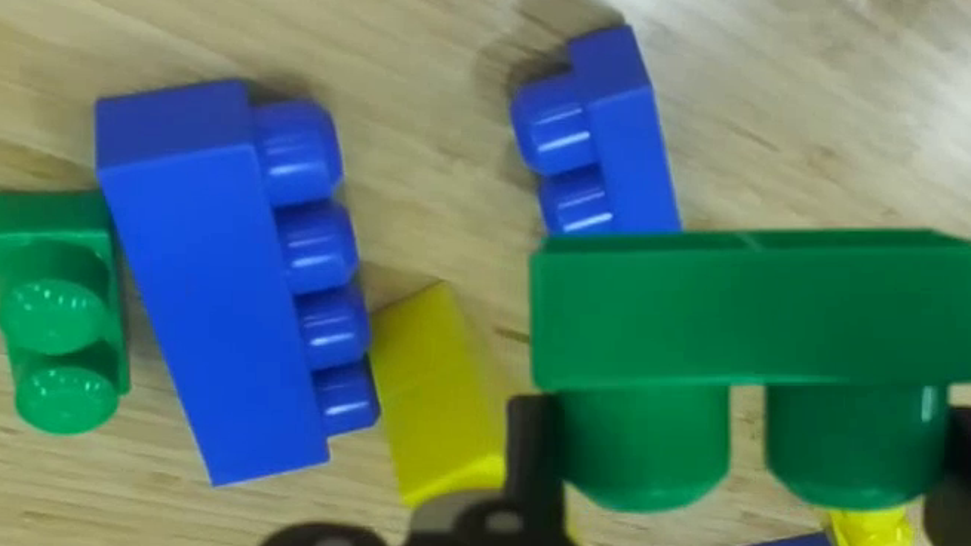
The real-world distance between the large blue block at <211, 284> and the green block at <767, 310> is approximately 8 inches.
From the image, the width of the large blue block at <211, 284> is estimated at 2 inches.
